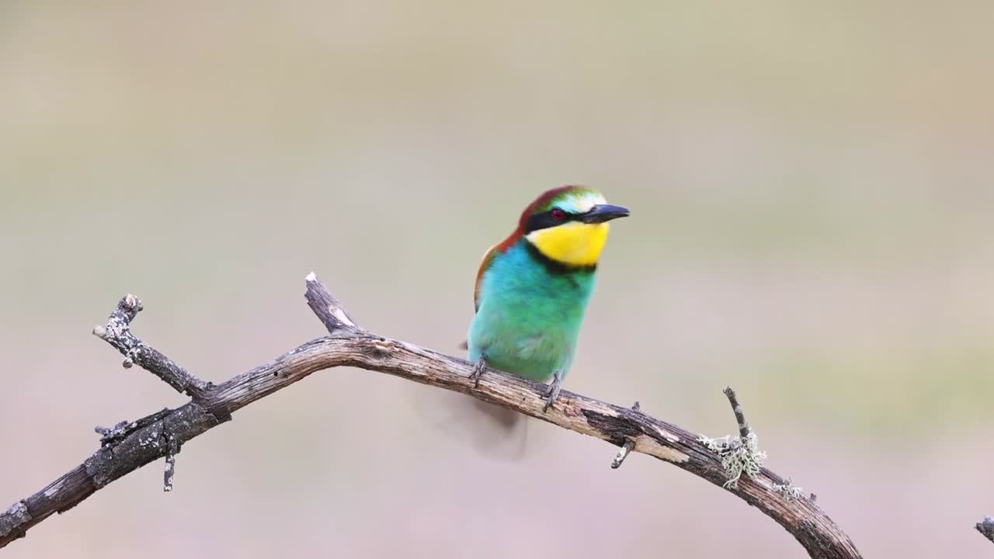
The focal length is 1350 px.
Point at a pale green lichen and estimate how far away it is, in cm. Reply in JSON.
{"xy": [737, 456], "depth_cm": 73.5}
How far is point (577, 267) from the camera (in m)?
0.843
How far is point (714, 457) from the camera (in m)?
0.742
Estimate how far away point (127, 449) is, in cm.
71.4
